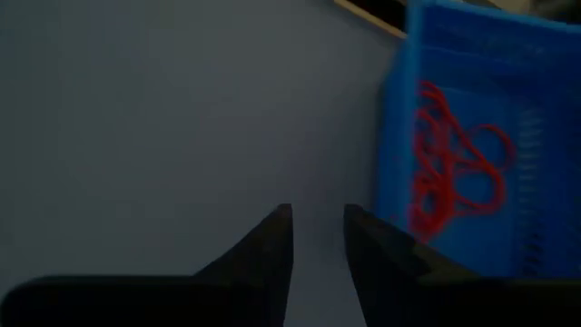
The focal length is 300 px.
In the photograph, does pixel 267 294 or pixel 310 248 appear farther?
pixel 310 248

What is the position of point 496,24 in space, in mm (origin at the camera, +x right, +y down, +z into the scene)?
(99, -69, 143)

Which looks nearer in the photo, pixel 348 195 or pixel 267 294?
pixel 267 294

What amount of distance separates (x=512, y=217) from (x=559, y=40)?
10.3cm

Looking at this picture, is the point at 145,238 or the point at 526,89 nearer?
the point at 145,238

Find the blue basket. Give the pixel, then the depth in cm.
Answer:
(491, 136), 19.2 cm

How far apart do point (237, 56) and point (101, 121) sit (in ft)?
0.276

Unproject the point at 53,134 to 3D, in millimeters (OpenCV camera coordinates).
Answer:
(-127, -16, 155)

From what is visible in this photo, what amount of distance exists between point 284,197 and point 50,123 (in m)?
0.132

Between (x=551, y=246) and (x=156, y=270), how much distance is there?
8.86 inches

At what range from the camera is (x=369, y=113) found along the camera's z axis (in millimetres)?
186

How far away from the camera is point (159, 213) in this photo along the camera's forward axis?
0.520 ft

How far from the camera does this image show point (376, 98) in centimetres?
18.8

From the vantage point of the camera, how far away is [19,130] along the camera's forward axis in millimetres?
153

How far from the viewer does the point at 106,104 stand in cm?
16.1

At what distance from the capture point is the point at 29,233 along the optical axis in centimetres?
14.7

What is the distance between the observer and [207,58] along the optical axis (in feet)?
0.571

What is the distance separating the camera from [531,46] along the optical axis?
6.15 inches
